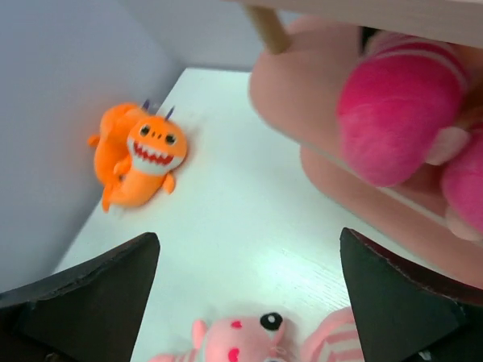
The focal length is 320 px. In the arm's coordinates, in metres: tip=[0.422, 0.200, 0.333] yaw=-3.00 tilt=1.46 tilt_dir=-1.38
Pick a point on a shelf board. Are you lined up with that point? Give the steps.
Shelf board: at (477, 23)
Where the gripper would land if lowered straight down: (364, 334)
Offset right in the picture ≈ 0.100 m
Offset up in the picture ≈ 0.028 m
Picture right, in the arm's axes = (cos(yaw), sin(yaw)) = (cos(-3.00), sin(-3.00)) = (-0.990, -0.141)
Picture up, in the arm's axes = (-sin(yaw), cos(yaw)) = (0.141, -0.990)
Move = offset right × picture right + offset up × picture up = 0.100 × (-0.990, -0.141) + 0.028 × (0.141, -0.990) = (-0.095, -0.042) m
Target = tip + move = (0.422, 0.200) + (-0.095, -0.042) = (0.327, 0.158) m
Distance to move = √((-0.095)² + (-0.042)²) = 0.104 m
Lined up (within 0.02 m)? 0.104 ≥ 0.02, so no
